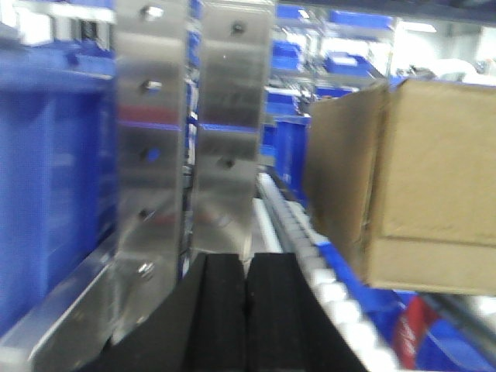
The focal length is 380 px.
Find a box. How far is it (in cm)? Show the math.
Position in the image: (400, 172)
Edges: (399, 84), (399, 288)
Span in pixels = 288 − 84 = 204 px
Real span ≈ 18.4 cm
Depth = focal length × real span ÷ span in pixels = 380 × 18.4 ÷ 204 = 34.3 cm
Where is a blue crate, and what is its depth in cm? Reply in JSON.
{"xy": [57, 124], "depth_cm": 24.8}
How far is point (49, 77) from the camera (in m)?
0.229
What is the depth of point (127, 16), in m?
0.249
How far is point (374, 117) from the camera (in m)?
0.344
